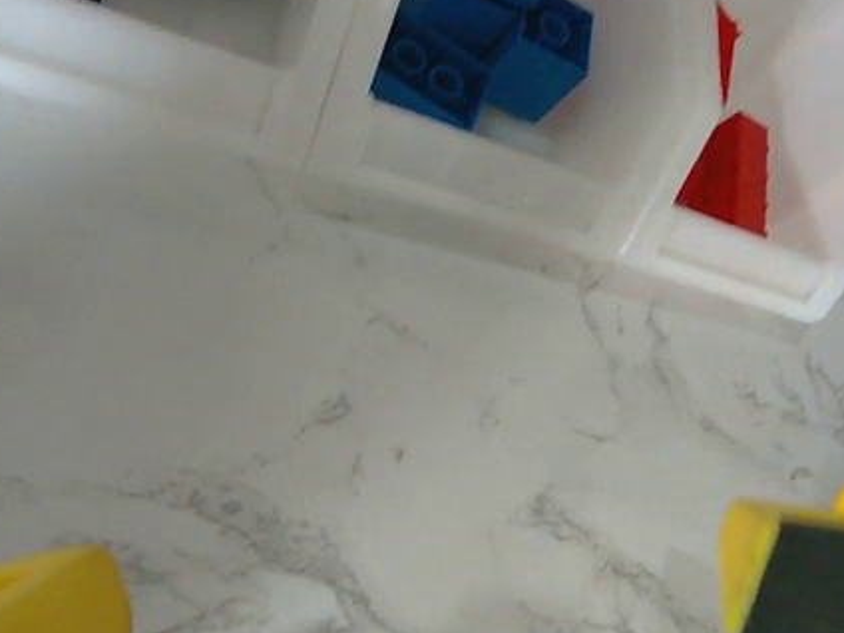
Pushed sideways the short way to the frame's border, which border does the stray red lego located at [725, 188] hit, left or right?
Right.
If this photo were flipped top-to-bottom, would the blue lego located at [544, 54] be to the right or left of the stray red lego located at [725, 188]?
Left.
